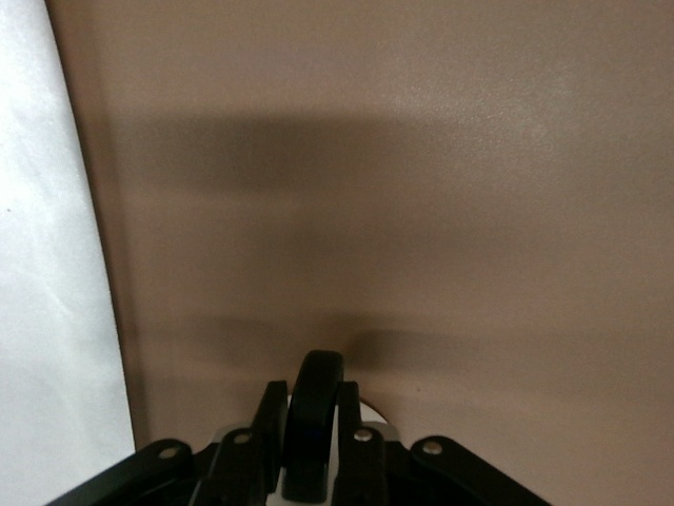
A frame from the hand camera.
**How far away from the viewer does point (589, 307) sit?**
About 18.1 cm from the camera.

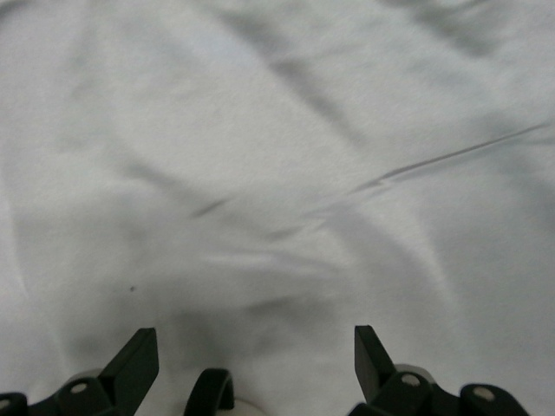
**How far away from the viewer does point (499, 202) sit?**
About 20.1 cm from the camera.

